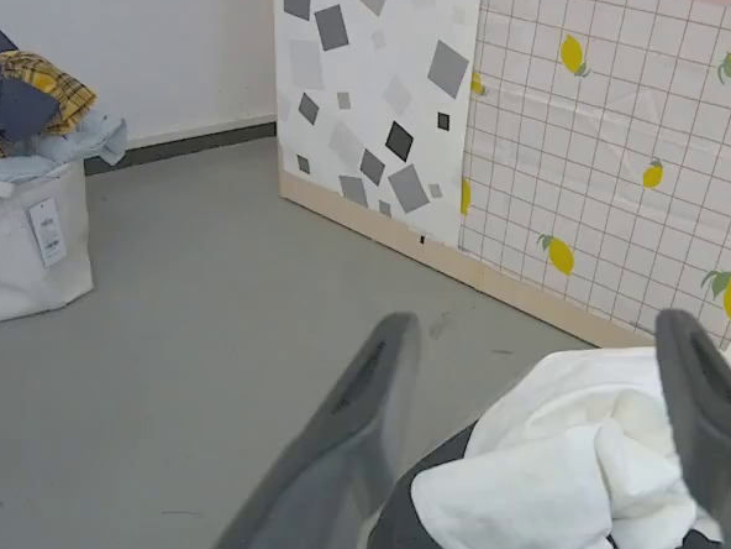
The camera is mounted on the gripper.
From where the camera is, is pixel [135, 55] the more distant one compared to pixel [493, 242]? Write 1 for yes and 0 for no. 1
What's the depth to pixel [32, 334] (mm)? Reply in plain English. Pixel [32, 334] lies at roughly 1166 mm from the camera.
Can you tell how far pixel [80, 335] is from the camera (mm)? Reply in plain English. The estimated depth of pixel [80, 335] from the camera is 1164 mm.
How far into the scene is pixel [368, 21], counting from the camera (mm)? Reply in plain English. Pixel [368, 21] appears at a camera distance of 1195 mm.
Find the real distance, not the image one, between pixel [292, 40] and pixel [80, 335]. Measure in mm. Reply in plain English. The estimated distance from pixel [80, 335] to pixel [292, 40] is 708 mm.
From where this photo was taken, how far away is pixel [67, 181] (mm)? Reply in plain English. The distance between the camera and pixel [67, 181] comes out to 1161 mm.
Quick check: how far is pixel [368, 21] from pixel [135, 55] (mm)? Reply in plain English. The distance of pixel [368, 21] from pixel [135, 55] is about 716 mm.
